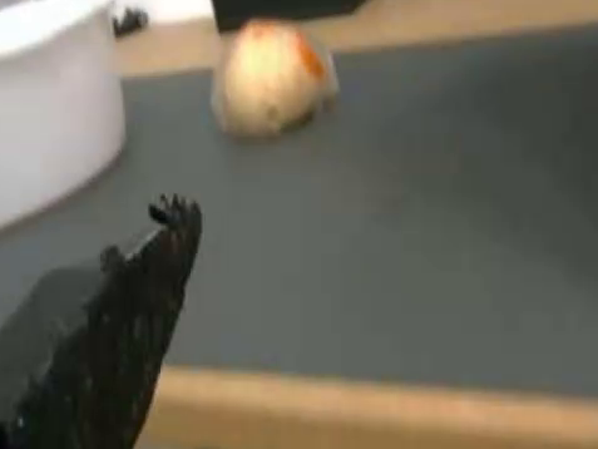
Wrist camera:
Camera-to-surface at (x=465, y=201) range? 13.8 inches.
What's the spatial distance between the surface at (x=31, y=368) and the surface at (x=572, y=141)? Around 14.0 inches, point to point.
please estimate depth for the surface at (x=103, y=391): Roughly 3.7 inches from the viewpoint.
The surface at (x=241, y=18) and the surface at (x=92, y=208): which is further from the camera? That would be the surface at (x=241, y=18).
